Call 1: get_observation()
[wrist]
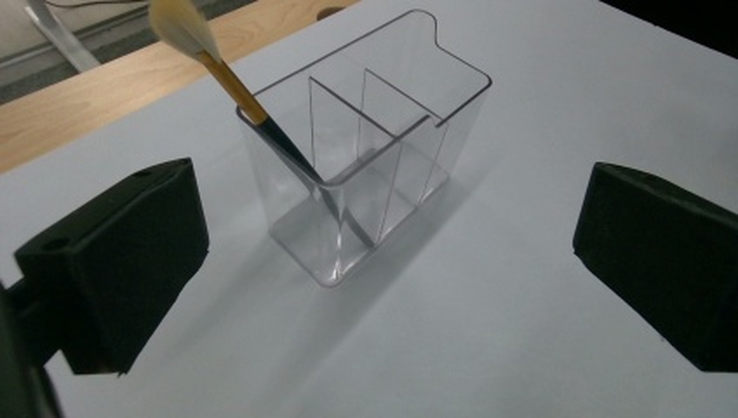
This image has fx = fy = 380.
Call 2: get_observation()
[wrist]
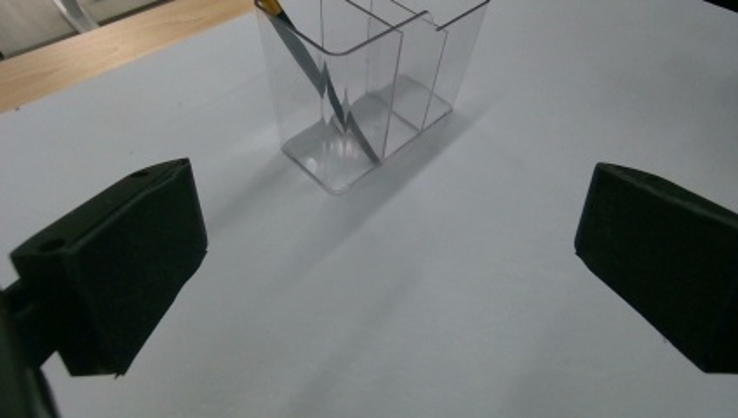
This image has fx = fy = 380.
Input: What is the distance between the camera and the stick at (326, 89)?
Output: 17.5 centimeters
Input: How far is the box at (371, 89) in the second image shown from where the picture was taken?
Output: 18.8 centimeters
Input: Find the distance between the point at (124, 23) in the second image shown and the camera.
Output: 36.5 centimeters
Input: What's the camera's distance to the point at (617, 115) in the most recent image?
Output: 30.3 centimeters
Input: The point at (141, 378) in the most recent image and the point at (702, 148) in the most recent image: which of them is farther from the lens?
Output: the point at (702, 148) in the most recent image
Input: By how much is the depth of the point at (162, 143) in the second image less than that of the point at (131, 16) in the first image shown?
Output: 116.8 centimeters
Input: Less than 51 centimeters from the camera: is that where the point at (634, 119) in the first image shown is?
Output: yes
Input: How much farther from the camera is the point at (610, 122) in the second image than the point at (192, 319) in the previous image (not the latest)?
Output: 8.9 centimeters
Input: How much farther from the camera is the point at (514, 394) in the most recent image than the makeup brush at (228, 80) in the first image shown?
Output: 3.7 centimeters
